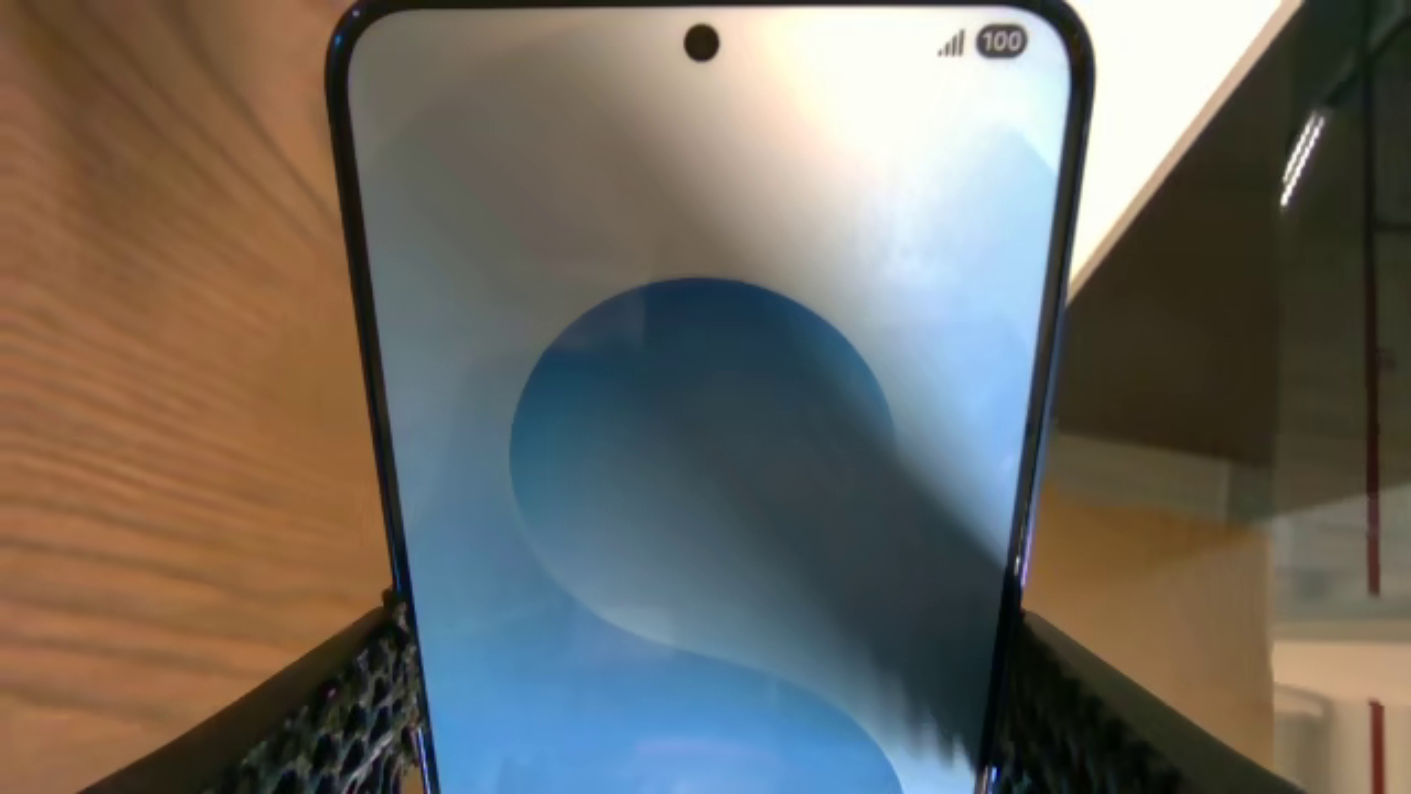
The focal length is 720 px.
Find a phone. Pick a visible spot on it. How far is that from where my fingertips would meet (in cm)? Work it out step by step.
Where the fingertips would meet: at (703, 651), depth ≈ 9.5 cm
Phone: at (708, 210), depth ≈ 7.4 cm
Ahead = object depth - fingertip depth = 7.4 - 9.5 = -2.1 cm
Right of the fingertips ≈ 0.1 cm
Down from the fingertips ≈ -5.3 cm
Straight-line distance = sqrt(ahead^2 + right^2 + down^2) = sqrt((-2.1)^2 + 0.1^2 + (-5.3)^2) = 5.7 cm
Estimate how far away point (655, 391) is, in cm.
8.0
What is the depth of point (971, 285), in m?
0.075
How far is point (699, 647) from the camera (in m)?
0.089
